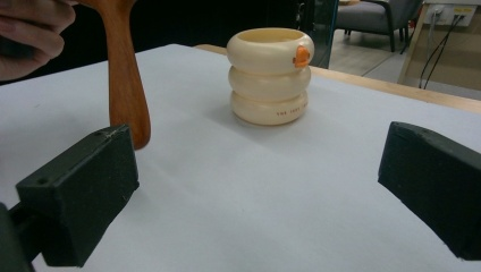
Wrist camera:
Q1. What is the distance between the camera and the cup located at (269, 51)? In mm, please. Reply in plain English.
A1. The camera sees the cup located at (269, 51) at a depth of 253 mm.

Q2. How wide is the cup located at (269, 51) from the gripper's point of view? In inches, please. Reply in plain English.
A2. The width of the cup located at (269, 51) is 3.8 in.

